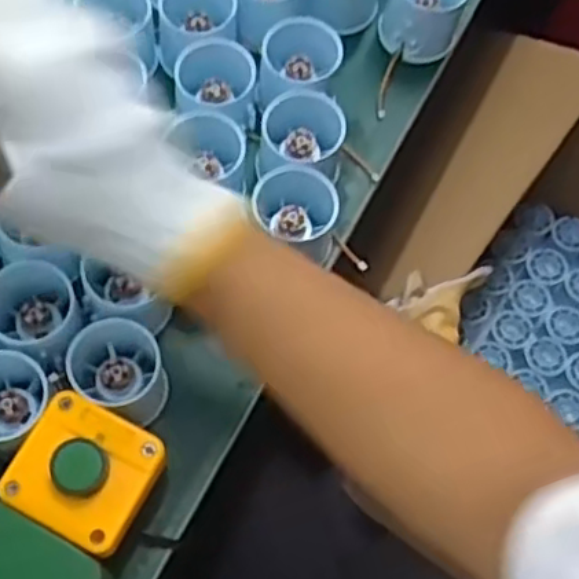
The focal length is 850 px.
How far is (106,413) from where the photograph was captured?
0.446 metres

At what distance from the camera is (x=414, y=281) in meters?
0.863

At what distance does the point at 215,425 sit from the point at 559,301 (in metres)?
0.851

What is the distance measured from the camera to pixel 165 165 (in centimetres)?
39.1

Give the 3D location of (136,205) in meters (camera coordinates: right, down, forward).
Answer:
(-0.068, -0.037, 0.380)

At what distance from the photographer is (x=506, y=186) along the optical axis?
37.95 inches

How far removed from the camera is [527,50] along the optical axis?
103.9 cm

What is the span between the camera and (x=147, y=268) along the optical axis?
15.34 inches

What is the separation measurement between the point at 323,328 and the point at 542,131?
0.682 metres

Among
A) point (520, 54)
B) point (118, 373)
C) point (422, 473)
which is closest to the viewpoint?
point (422, 473)

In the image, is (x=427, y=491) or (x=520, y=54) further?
(x=520, y=54)

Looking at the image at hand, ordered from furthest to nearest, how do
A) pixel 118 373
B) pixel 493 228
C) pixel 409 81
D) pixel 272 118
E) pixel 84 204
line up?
pixel 493 228, pixel 409 81, pixel 272 118, pixel 118 373, pixel 84 204

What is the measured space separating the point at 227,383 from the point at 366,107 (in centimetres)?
22.5

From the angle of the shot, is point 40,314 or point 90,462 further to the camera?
point 40,314

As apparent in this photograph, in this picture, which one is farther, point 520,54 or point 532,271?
point 532,271

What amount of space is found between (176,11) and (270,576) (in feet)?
1.364

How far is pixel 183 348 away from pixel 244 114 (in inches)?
6.34

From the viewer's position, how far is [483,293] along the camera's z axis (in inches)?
48.75

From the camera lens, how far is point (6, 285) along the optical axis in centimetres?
50.5

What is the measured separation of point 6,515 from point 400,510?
197 mm

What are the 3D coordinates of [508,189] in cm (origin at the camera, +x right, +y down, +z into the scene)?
(23.8, -10.9, 96.2)

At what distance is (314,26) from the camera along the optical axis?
22.57 inches

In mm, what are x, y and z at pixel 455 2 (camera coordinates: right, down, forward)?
(112, -195, 604)
